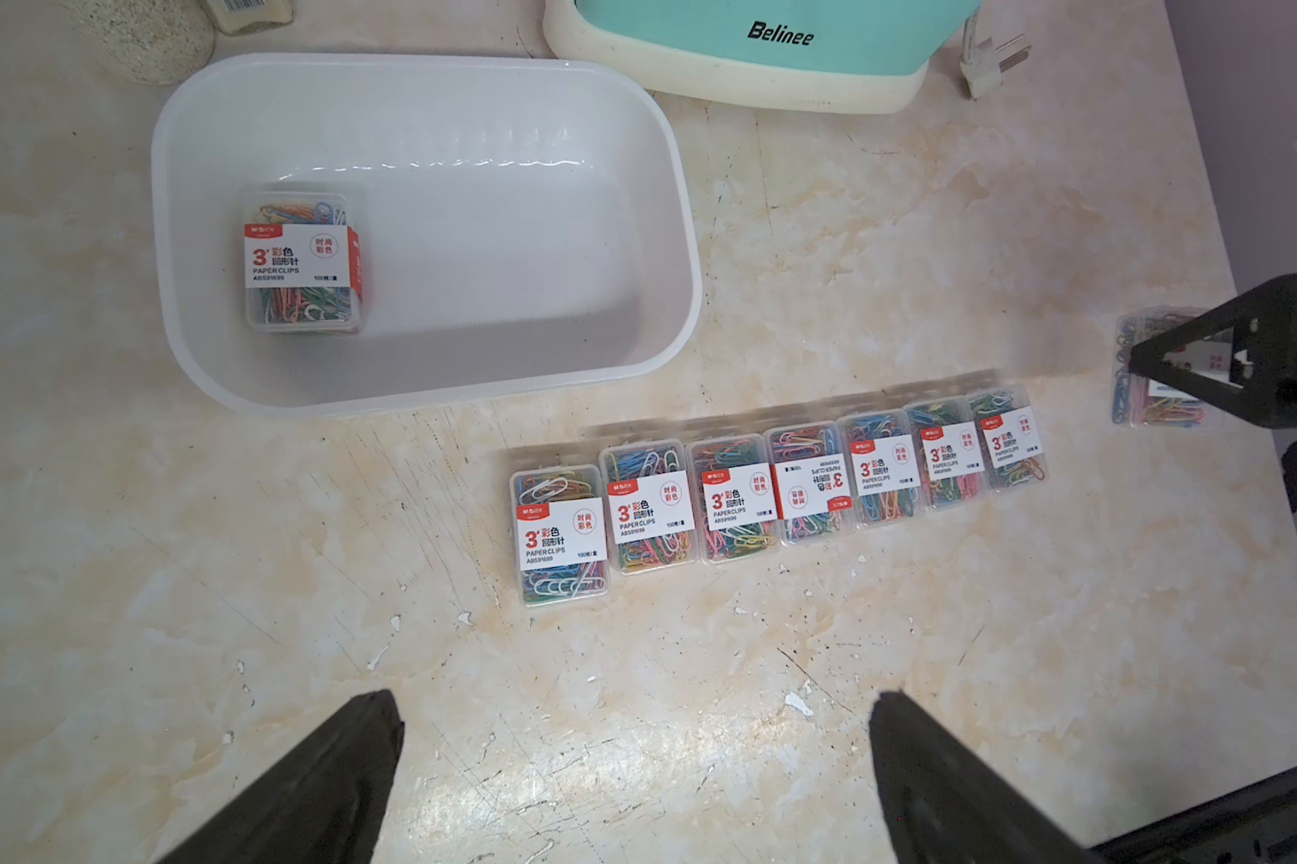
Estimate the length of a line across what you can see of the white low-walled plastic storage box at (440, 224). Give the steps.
Physical size ≈ 24.5 cm
Opposite edges: (155, 244), (689, 208)
Apparent size = √((689 - 155)² + (244 - 208)²) = 535 px
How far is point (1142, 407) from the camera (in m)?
0.31
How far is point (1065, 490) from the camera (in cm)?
38.1
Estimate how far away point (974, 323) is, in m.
0.38
